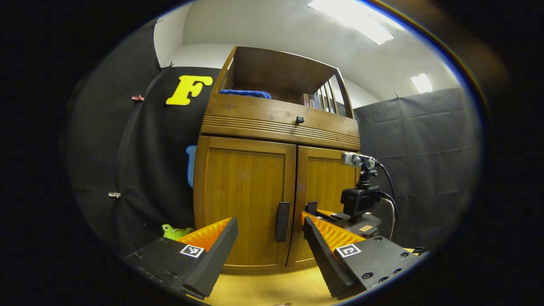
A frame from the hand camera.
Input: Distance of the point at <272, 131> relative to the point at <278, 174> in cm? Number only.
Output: 14.6
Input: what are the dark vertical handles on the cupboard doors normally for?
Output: Pulling the doors open and closed
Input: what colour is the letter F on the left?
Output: The letter F is yellow.
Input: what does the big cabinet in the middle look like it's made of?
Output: Wood
